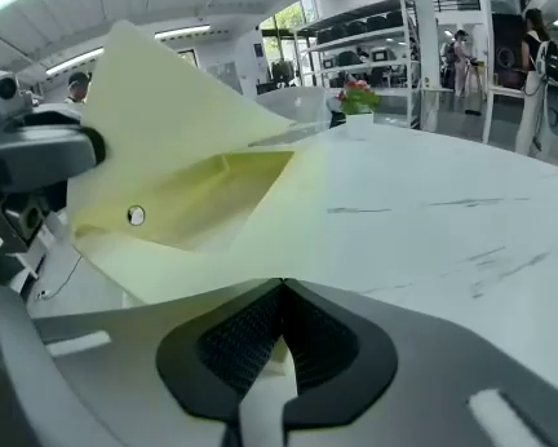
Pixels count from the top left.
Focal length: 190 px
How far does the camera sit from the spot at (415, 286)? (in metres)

0.16

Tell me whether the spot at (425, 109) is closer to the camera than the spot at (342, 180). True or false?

false

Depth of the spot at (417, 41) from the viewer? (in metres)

1.58

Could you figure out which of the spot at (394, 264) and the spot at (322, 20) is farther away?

spot at (322, 20)

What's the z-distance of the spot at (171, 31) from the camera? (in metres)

2.45

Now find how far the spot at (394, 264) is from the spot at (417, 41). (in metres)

3.38

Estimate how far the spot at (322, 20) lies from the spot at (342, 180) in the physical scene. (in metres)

3.54

